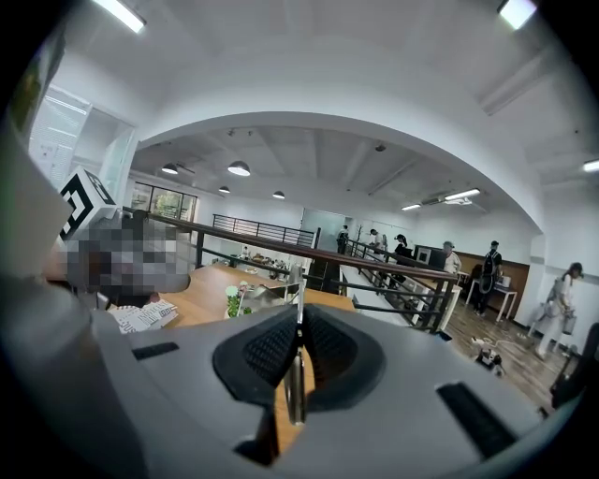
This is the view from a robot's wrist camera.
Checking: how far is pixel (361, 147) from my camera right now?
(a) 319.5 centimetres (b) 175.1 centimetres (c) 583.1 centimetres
a
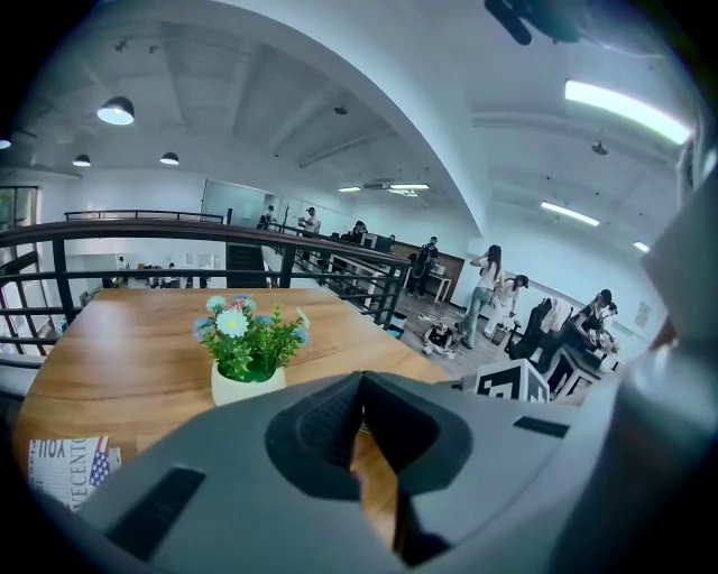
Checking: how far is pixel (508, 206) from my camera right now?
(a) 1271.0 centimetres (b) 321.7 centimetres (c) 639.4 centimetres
b
